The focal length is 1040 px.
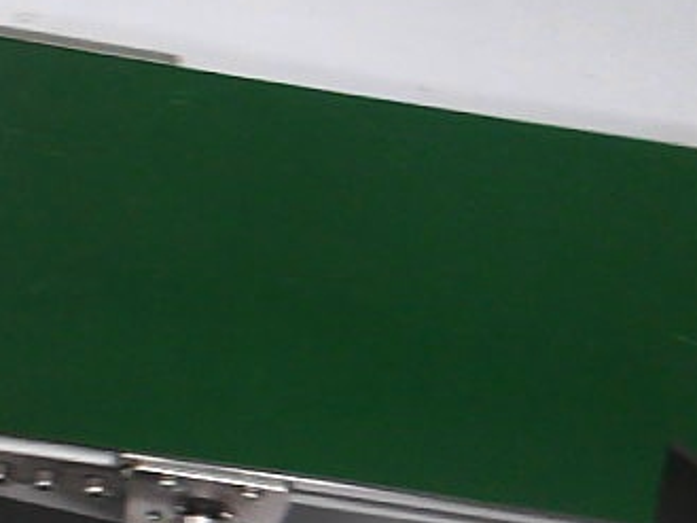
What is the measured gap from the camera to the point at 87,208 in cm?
33.9

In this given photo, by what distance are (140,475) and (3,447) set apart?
4.0cm

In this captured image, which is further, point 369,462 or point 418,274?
point 418,274

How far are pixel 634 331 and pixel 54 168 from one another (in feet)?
0.663

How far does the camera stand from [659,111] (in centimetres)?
50.1

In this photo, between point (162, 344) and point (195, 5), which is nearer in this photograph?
point (162, 344)

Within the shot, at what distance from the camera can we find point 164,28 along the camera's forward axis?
0.471 metres

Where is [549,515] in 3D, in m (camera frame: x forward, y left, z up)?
(0.316, -0.061, -0.077)

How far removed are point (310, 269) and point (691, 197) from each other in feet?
0.481

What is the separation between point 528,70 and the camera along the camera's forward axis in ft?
1.638

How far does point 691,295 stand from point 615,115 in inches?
5.93

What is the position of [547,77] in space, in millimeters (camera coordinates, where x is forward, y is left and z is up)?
(499, -93, 86)

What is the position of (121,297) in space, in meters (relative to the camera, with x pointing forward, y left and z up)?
(0.324, 0.071, -0.011)

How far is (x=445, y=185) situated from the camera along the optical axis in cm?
37.0

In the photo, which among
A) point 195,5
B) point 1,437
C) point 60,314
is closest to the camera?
point 1,437

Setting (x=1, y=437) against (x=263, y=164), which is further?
(x=263, y=164)

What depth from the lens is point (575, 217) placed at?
37.4cm

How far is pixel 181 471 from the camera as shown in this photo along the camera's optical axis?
29.8 cm

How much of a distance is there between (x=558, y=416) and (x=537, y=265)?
55mm

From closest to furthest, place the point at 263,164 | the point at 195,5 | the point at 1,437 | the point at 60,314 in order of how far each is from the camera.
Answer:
the point at 1,437, the point at 60,314, the point at 263,164, the point at 195,5

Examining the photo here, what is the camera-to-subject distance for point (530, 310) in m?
0.351

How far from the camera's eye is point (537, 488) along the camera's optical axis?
319 mm

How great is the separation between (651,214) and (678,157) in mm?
31
